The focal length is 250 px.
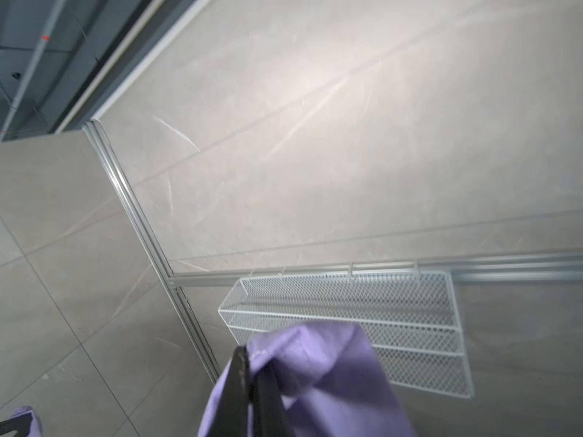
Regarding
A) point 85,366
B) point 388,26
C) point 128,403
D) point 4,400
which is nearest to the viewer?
point 388,26

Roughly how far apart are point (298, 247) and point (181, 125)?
0.362m

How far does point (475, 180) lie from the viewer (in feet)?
1.242

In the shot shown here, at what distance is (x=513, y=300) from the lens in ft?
1.410

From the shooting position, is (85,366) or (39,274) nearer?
(39,274)

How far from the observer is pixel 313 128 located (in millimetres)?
422

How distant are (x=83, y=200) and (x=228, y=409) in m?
0.781

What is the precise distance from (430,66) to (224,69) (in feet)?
1.044

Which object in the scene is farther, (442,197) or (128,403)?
(128,403)

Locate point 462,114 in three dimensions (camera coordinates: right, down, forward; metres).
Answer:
(0.214, -0.125, 0.353)

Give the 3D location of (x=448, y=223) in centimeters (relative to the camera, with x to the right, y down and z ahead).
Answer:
(23.1, 0.7, 41.3)

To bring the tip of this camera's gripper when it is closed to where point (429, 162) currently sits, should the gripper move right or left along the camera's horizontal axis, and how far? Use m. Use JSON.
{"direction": "right", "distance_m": 0.209}

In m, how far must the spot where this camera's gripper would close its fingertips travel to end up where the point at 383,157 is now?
0.374

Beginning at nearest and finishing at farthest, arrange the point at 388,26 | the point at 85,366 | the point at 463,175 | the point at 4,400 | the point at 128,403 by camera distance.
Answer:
the point at 388,26 < the point at 463,175 < the point at 4,400 < the point at 85,366 < the point at 128,403

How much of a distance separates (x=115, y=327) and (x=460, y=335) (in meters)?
0.782

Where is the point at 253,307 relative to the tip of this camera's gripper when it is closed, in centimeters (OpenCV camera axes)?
(-7.7, 14.7, 47.7)

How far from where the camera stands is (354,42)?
0.358 meters

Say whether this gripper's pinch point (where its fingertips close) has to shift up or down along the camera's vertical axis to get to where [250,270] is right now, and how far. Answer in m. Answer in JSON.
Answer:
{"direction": "down", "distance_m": 0.075}

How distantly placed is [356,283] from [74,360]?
27.54 inches

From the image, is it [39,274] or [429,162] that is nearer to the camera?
[429,162]

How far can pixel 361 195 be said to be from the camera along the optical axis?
1.447 ft

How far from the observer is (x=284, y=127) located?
1.436 feet

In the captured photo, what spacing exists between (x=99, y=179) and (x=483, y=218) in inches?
34.31

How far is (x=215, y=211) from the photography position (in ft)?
1.918

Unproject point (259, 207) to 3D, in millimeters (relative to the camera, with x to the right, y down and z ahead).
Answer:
(-74, -21, 529)

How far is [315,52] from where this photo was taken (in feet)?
1.238

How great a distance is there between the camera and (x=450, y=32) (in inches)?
12.85
